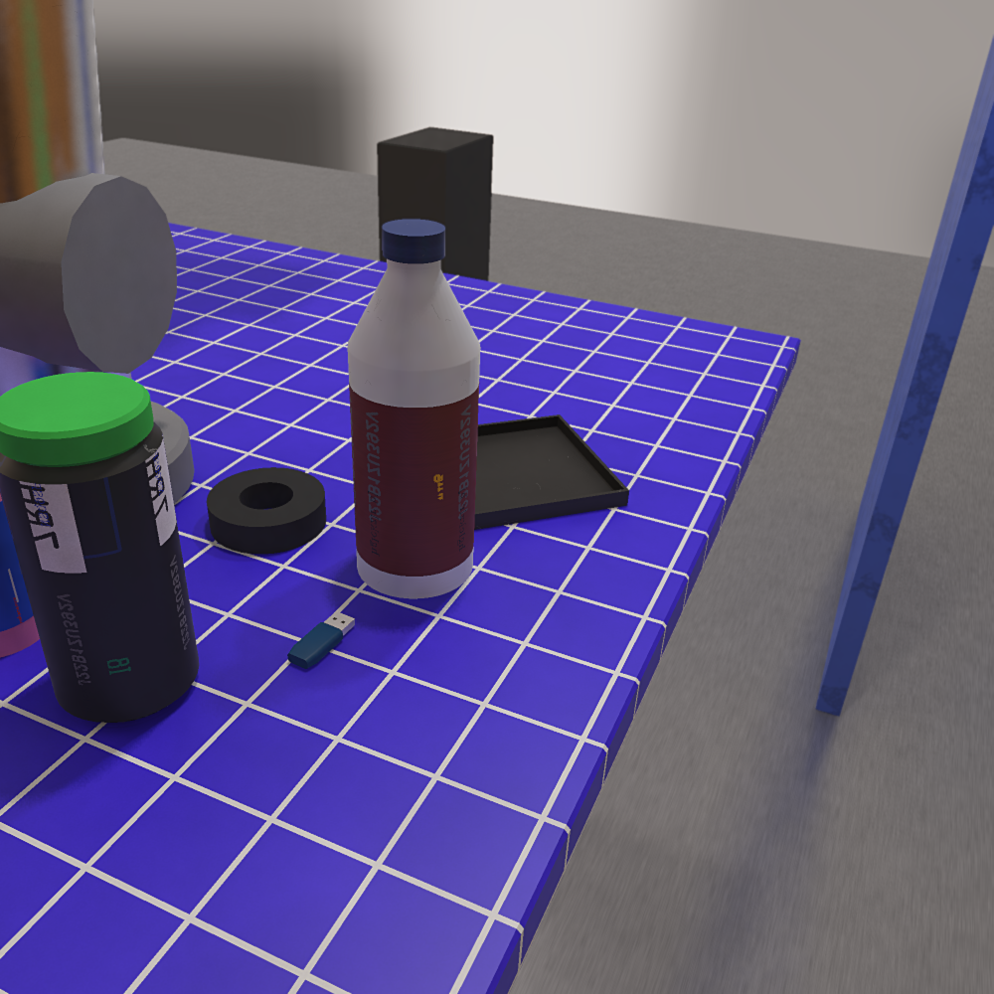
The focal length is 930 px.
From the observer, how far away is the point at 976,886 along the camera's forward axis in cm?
145.4

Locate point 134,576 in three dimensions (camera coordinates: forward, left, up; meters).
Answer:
(0.386, 0.150, -0.033)

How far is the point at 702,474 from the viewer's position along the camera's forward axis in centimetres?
64.7

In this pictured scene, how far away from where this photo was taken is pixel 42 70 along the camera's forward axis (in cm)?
46.0

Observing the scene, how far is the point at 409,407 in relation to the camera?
0.452 metres

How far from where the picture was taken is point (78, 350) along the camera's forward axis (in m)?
0.487

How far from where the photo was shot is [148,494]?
1.240 feet

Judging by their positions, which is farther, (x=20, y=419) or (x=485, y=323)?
(x=485, y=323)

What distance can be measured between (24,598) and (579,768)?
28.0 cm

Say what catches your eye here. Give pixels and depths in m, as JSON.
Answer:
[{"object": "bottle", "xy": [414, 421], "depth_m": 0.457}]

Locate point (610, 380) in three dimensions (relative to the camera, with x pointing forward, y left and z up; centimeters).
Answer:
(78.0, -9.5, 9.8)

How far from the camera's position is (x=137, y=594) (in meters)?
0.390

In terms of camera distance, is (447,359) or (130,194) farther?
(130,194)

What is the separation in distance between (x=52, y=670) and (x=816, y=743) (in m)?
1.554

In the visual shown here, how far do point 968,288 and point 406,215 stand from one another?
1.453 meters

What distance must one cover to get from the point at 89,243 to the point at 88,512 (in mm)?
188

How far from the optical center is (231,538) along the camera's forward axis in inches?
21.28

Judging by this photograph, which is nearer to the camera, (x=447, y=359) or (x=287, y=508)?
(x=447, y=359)
